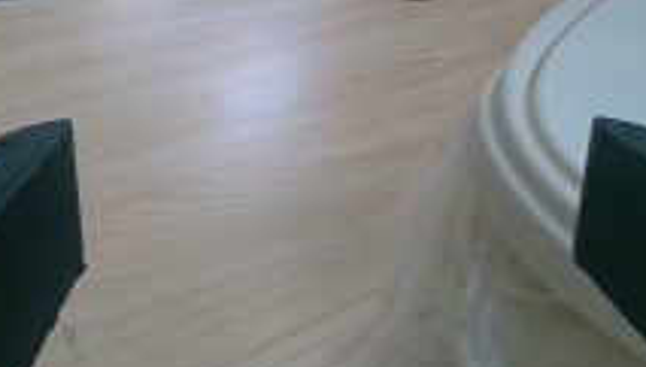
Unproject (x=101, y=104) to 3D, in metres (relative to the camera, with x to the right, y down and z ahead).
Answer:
(-0.136, -0.048, 0.390)

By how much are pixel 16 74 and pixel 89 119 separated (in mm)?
67

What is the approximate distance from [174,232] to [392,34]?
27.1 cm

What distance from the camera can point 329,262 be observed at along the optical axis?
33.2 centimetres

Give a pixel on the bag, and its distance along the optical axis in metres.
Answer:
[468, 359], 0.194 metres

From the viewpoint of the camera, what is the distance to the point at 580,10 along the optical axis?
0.20 meters

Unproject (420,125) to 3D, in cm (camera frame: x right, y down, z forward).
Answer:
(6.2, -3.8, 43.1)

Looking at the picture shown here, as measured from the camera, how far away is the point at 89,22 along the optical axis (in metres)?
0.46

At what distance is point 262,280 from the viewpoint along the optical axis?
1.036 ft

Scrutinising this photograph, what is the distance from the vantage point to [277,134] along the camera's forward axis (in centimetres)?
39.8

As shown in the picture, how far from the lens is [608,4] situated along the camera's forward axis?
19.4 centimetres

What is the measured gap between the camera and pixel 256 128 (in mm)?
399

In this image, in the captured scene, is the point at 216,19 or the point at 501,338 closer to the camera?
the point at 501,338

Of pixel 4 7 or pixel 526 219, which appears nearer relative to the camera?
pixel 526 219

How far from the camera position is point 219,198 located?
35.0cm

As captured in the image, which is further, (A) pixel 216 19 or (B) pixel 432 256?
(A) pixel 216 19

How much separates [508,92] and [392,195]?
18.8 centimetres

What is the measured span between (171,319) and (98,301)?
0.03m
